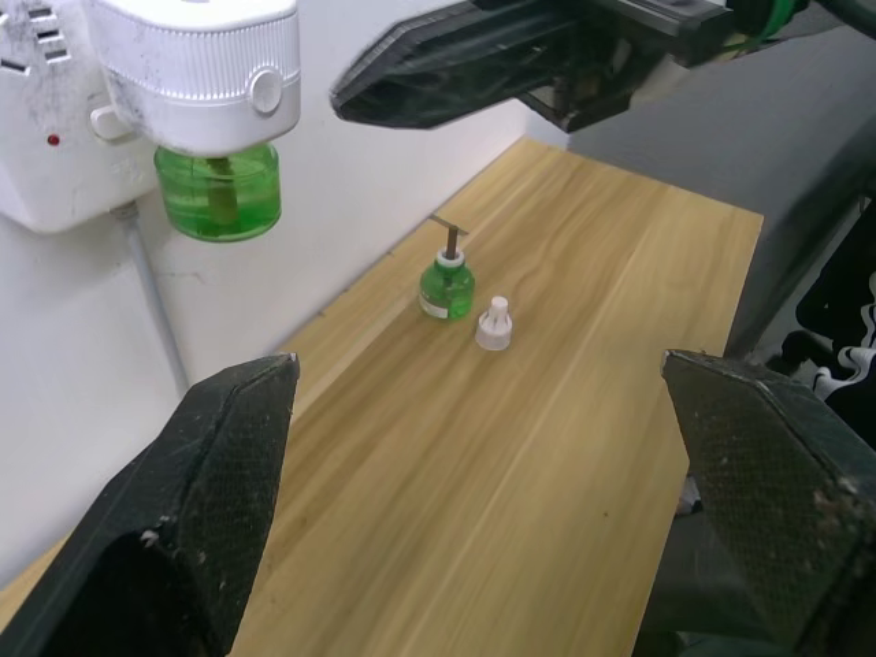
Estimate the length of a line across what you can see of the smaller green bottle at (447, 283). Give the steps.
Physical size ≈ 6.0 cm
Edge pixels: (447, 248), (447, 319)
Size in pixels = 319 - 248 = 71 px
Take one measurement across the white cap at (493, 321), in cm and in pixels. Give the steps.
Physical size ≈ 4.2 cm
Edge pixels: (493, 297), (493, 349)
Size in pixels = 349 - 297 = 52 px
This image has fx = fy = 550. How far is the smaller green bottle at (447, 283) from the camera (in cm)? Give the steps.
Distance from the camera = focal length × physical size / size in pixels = 550 × 6.0 / 71 = 46.5 cm
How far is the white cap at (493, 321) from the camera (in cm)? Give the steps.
Distance from the camera = focal length × physical size / size in pixels = 550 × 4.2 / 52 = 44.4 cm
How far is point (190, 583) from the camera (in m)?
0.060
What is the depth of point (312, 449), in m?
0.367
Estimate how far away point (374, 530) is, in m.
0.331
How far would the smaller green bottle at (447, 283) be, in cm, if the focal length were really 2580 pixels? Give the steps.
Distance from the camera = focal length × physical size / size in pixels = 2580 × 6.0 / 71 = 218.0 cm
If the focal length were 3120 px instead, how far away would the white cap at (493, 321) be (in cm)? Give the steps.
Distance from the camera = focal length × physical size / size in pixels = 3120 × 4.2 / 52 = 252.0 cm
